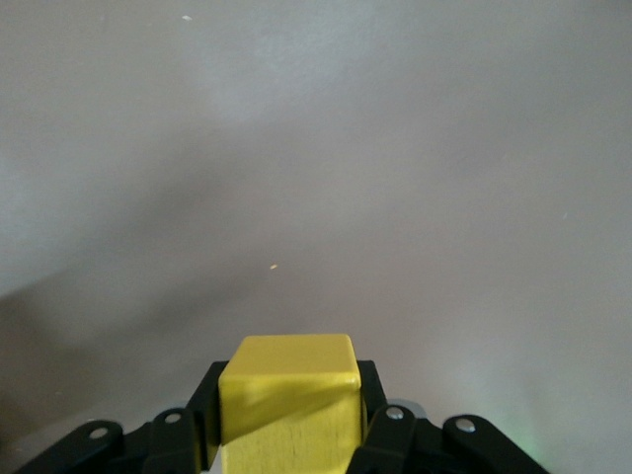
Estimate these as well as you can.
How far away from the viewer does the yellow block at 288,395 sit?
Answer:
123 mm
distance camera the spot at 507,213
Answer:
481 mm
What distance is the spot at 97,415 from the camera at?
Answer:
487 mm
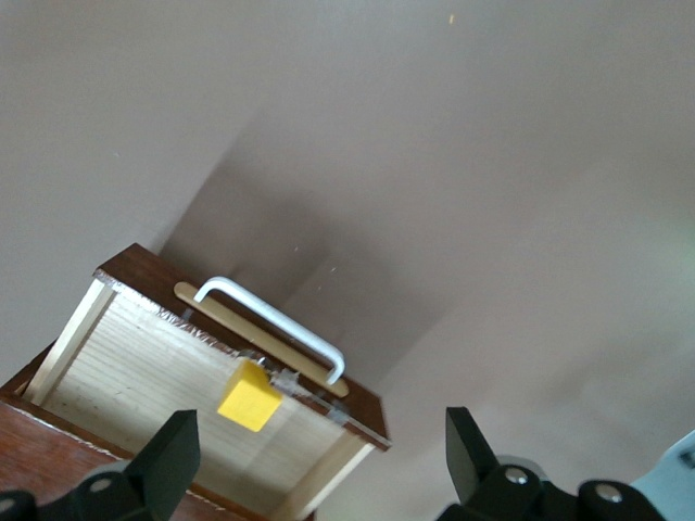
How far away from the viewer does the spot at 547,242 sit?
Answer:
537 mm
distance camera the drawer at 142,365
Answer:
453 mm
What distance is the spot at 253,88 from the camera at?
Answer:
461 mm
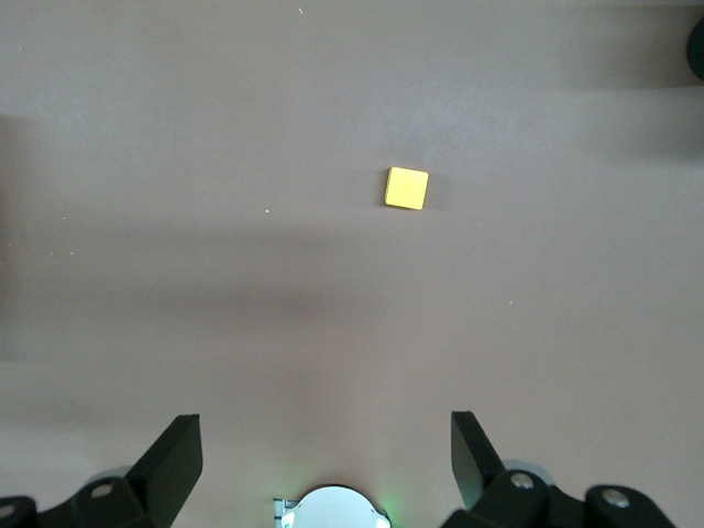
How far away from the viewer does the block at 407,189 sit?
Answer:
566 mm
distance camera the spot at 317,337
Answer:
663 mm
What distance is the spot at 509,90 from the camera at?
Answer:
573 mm
